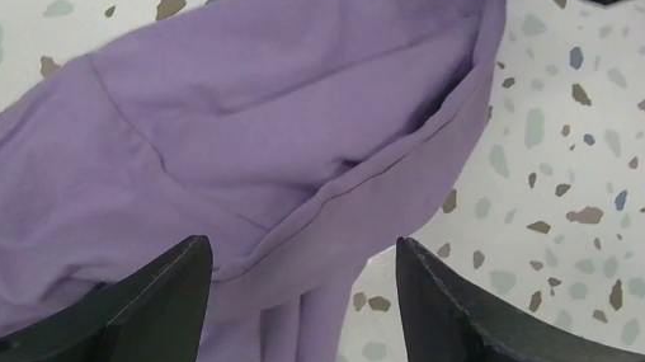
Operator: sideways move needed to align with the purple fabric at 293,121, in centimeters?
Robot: Probably 0.9cm left.
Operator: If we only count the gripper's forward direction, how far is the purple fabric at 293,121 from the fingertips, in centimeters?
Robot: About 9.9cm.
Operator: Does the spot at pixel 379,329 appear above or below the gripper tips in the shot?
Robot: The spot at pixel 379,329 appears below the gripper tips in the shot.
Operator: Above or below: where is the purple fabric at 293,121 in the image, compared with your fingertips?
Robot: The purple fabric at 293,121 appears above the fingertips in the image.
